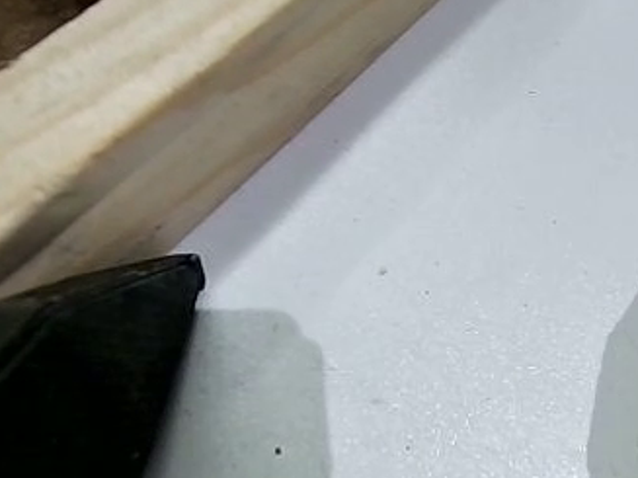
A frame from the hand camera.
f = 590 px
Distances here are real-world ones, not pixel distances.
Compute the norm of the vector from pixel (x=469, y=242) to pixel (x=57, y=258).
The distance is about 6.8 cm.
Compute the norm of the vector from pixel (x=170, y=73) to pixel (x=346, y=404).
The distance is about 5.9 cm.
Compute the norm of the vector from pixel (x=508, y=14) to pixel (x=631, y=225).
The distance is about 6.2 cm.
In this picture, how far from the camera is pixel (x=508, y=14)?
About 13.9 cm.
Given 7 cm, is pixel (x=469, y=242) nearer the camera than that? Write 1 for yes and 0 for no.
0
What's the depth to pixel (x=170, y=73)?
Roughly 8.9 cm.
